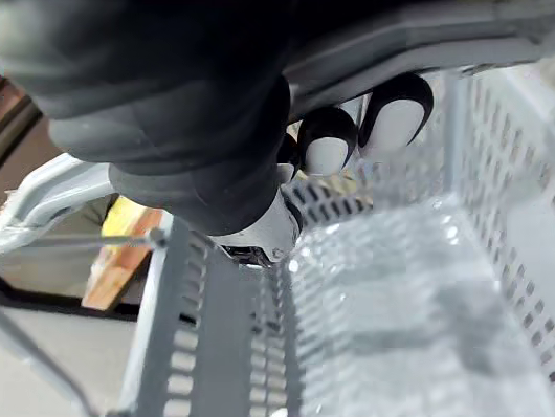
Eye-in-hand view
For this image, determine the depth of the spot at (249, 235). Answer in centimeters. Number only.
=> 10.5
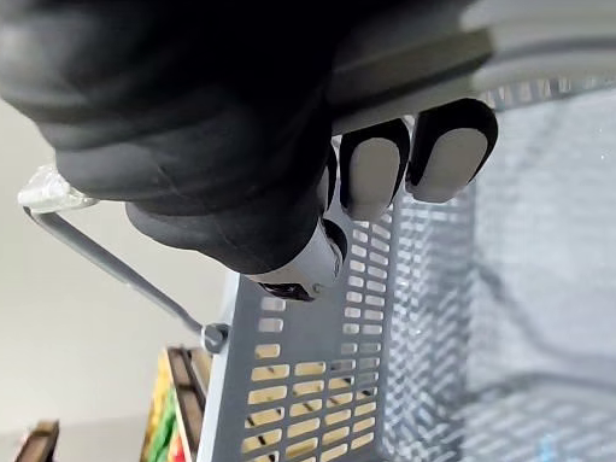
For this image, determine the depth of the spot at (276, 358). Answer in centimeters. Number only.
=> 23.9
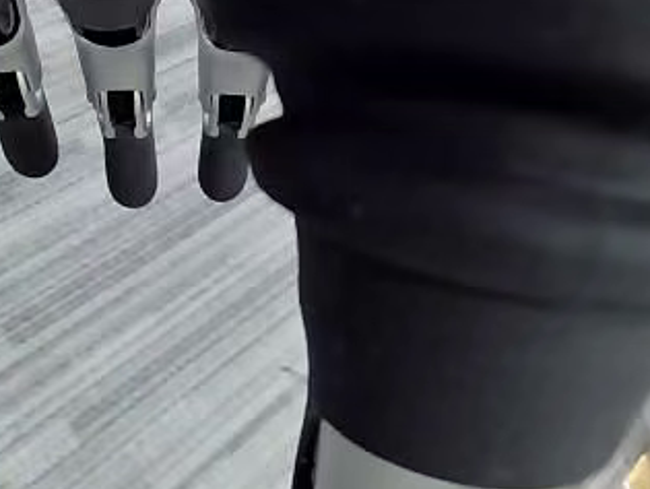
For this image, determine the depth of the spot at (285, 442). Answer in centimeters. Number only.
=> 69.7
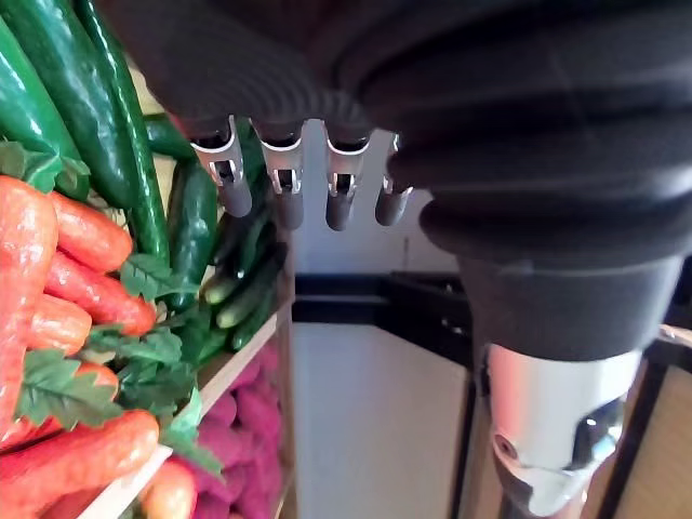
For this image, determine the depth of the spot at (300, 65). Answer in centimeters. Number only.
=> 6.2
